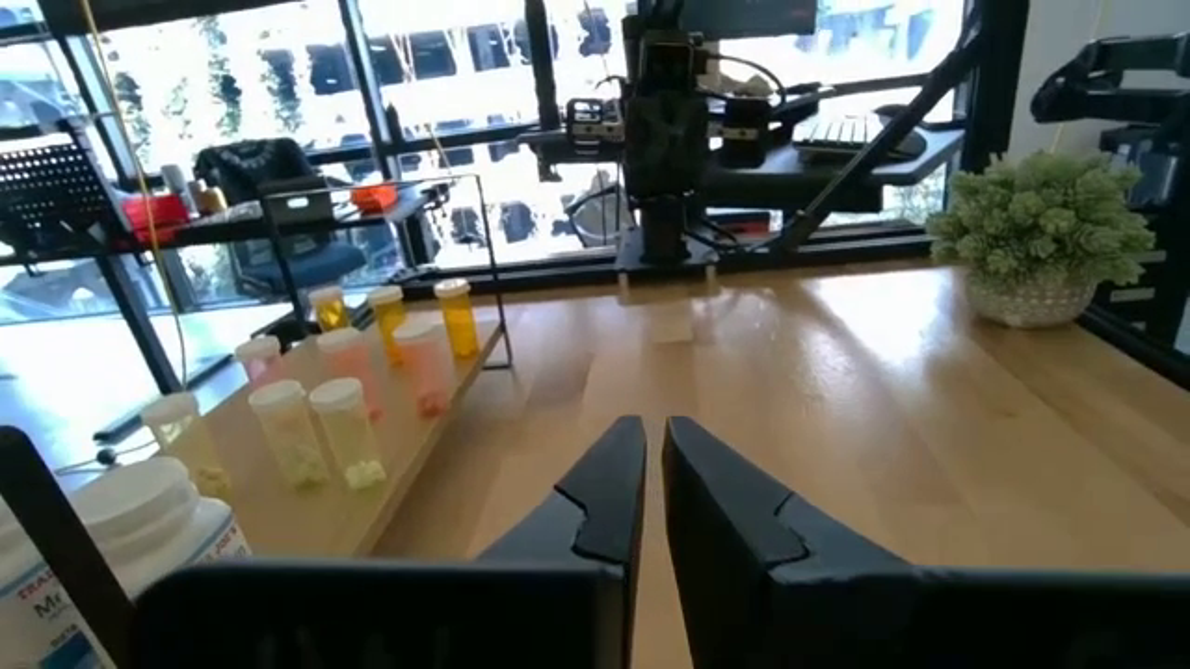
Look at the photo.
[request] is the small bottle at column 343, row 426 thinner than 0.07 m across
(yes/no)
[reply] Yes.
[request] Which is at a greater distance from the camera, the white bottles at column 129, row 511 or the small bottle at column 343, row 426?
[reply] The small bottle.
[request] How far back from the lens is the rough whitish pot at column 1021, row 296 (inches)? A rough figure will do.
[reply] ~20 in.
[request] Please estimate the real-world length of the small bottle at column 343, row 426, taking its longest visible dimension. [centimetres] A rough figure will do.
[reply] ~7 cm.
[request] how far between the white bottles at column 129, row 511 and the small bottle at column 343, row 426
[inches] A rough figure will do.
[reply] ~5 in.
